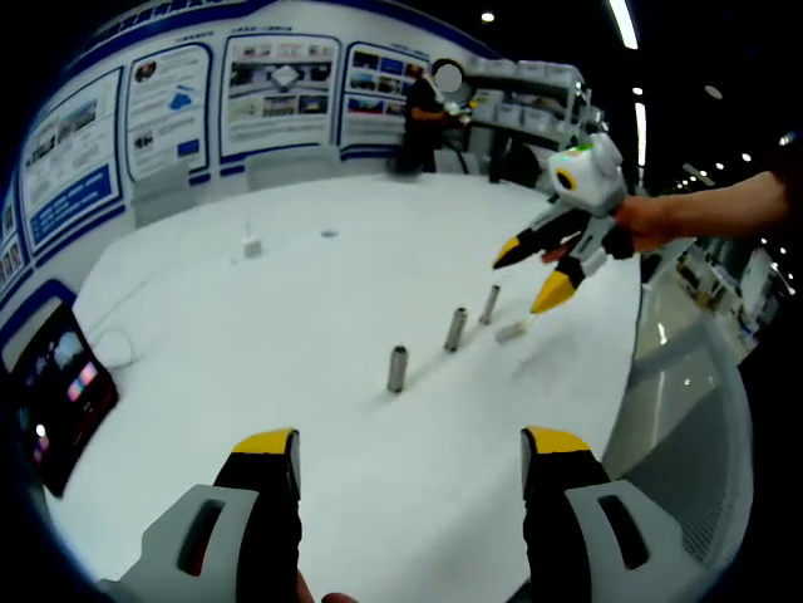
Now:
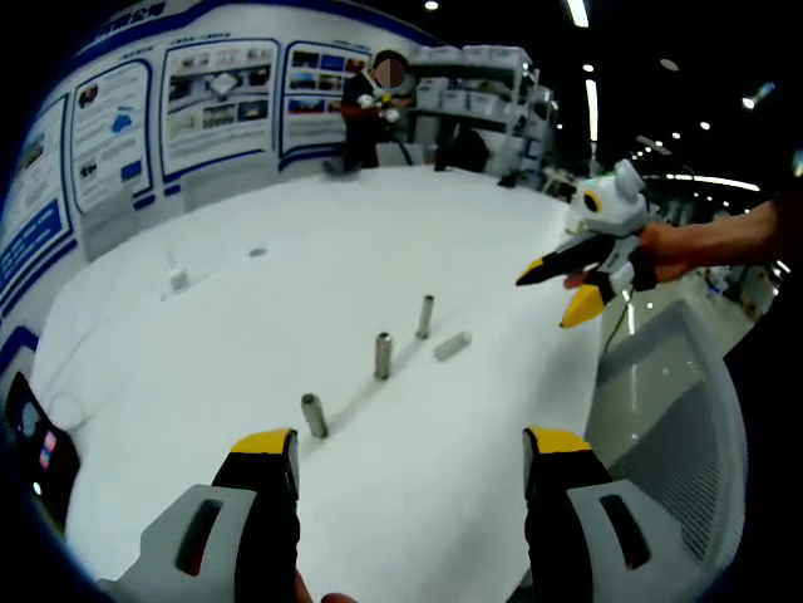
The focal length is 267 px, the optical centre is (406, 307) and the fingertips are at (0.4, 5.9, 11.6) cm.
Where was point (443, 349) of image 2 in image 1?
[502, 335]
